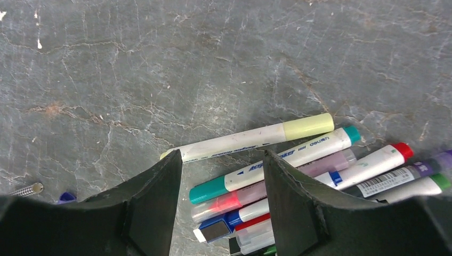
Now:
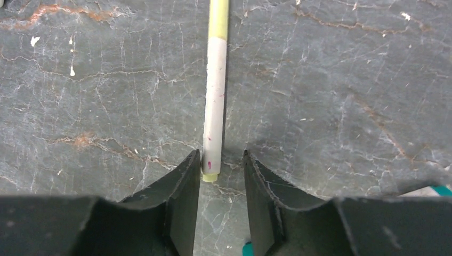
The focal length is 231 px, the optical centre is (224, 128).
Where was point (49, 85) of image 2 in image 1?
[18, 57]
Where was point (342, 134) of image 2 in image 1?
[276, 94]
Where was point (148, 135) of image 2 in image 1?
[111, 102]
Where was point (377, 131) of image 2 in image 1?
[305, 91]
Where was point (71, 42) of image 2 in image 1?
[36, 16]
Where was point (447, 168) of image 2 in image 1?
[361, 122]
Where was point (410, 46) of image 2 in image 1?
[332, 13]
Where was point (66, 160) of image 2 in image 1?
[39, 128]
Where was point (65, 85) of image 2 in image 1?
[33, 58]
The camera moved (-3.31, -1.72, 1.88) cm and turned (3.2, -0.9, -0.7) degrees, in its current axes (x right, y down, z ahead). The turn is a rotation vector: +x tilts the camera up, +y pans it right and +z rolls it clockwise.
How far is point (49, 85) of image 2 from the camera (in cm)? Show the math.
Same point in image 1: (18, 57)
Lens distortion: small
Corrected for the turn = (18, 57) rotated by (-3.2, 0.9, 0.7) degrees = (28, 69)
Shift in x = 28 - 49 = -21 px
Pixels from centre = 28 - 224 = -196 px
Depth = (focal length · move right - pixels from centre · move ahead) / shift = (231 · (-3.31) - (-196) · 1.88) / (-21) = (-764.61 - (-368.48)) / (-21) = -396.13 / (-21) = 18.9 cm
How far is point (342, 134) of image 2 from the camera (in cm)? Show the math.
Same point in image 1: (276, 94)
Lens distortion: small
Corrected for the turn = (276, 94) rotated by (-3.2, 0.9, 0.7) degrees = (280, 108)
Shift in x = 280 - 342 = -62 px
Pixels from centre = 280 - 224 = 56 px
Depth = (focal length · move right - pixels from centre · move ahead) / shift = (231 · (-3.31) - 56 · 1.88) / (-62) = (-764.61 - 105.28) / (-62) = -869.89 / (-62) = 14.0 cm
